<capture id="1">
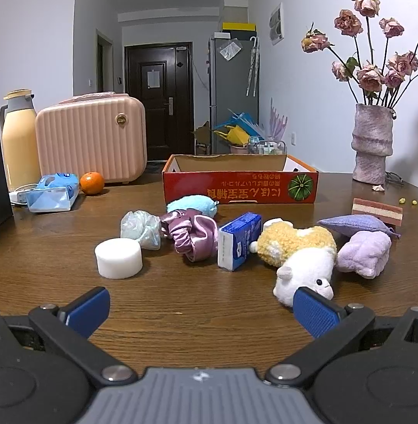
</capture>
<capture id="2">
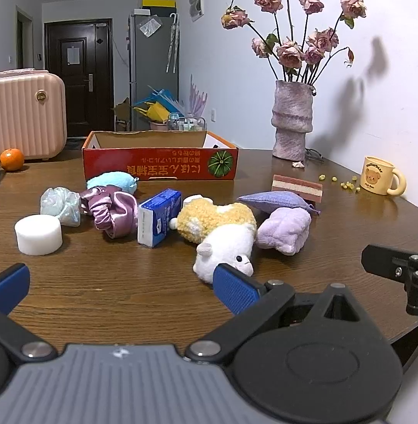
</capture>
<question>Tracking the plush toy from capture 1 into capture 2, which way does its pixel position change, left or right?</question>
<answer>left</answer>
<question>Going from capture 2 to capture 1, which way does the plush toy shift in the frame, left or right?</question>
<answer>right</answer>
